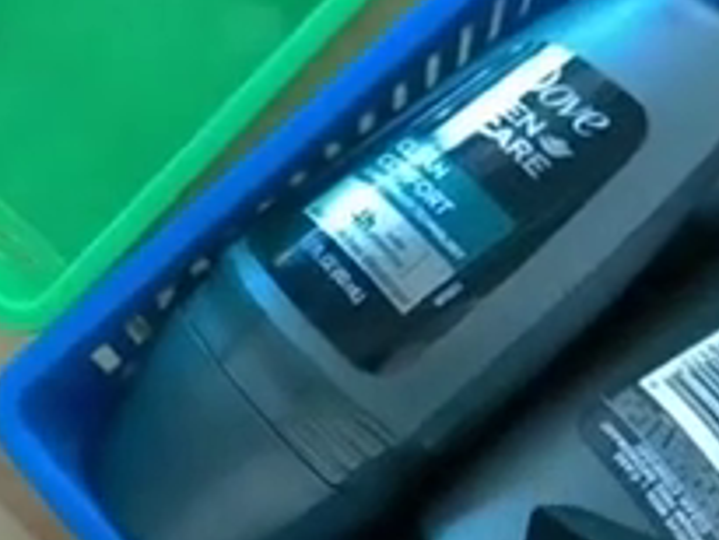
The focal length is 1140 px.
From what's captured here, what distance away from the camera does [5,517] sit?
0.215 metres

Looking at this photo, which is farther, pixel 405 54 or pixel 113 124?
pixel 113 124

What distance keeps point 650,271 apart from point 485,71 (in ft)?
0.120

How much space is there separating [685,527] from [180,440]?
0.066 metres

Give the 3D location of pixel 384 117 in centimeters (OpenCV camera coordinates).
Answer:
(0.3, -2.4, 19.1)

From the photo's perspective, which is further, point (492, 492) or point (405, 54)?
point (405, 54)

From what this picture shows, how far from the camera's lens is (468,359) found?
15.7 cm

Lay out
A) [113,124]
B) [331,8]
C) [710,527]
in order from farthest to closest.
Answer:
[113,124], [331,8], [710,527]

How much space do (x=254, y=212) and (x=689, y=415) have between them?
0.220 ft

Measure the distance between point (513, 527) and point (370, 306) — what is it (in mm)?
34

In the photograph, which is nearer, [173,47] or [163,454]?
[163,454]

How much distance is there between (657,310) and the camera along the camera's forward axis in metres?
0.171

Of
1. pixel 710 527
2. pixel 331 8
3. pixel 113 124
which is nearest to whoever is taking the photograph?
pixel 710 527

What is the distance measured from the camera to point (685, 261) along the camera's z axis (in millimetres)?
179

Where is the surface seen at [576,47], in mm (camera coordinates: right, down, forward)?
(28, -30, 170)

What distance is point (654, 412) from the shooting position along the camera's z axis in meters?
0.160

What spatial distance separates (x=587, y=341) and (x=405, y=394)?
0.030 m

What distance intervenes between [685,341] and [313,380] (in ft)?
0.162

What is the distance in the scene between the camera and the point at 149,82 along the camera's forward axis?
232 mm

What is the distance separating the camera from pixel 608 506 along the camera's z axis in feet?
0.511

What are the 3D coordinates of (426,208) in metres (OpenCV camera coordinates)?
(0.008, -0.008, 0.161)

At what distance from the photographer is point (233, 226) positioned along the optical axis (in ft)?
0.579

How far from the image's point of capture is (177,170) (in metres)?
0.173
